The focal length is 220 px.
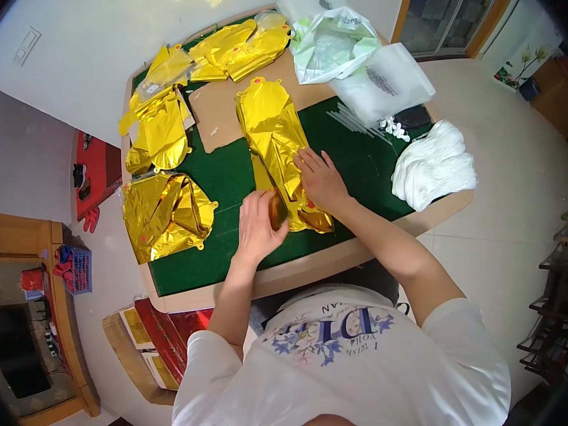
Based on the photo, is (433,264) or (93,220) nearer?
(433,264)

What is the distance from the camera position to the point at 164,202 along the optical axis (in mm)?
487

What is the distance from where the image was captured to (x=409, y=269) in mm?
284

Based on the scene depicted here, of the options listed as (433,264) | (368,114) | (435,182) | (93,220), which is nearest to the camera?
(433,264)

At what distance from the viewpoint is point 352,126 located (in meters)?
0.470

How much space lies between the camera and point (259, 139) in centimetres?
49.3

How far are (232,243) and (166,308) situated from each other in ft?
0.909

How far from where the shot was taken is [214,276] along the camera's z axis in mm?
485

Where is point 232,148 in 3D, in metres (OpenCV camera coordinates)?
(-0.123, -0.157, 0.503)

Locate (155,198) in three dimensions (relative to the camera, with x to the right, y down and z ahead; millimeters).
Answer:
(-333, -37, 493)

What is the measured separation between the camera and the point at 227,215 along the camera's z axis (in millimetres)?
486

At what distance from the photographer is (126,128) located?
0.567m

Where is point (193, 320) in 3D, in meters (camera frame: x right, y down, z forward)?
(-0.348, 0.421, 0.720)

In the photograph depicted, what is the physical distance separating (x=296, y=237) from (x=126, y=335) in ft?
2.705

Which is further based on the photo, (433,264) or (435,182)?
(435,182)

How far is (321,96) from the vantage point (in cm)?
48.4

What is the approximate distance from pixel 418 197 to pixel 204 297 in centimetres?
53.0

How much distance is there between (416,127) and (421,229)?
255mm

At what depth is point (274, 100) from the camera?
495 mm

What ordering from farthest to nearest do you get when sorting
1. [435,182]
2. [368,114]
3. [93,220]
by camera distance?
1. [93,220]
2. [368,114]
3. [435,182]

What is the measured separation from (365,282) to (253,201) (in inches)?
85.82

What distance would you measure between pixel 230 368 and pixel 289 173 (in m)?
0.392

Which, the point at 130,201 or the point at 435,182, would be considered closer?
the point at 435,182
